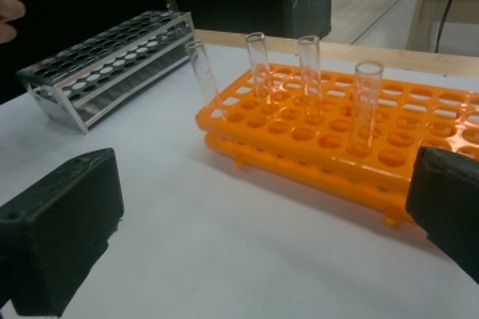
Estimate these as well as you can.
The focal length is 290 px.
the metal test tube rack at (80,83) tip-to-tip length (mm):
255
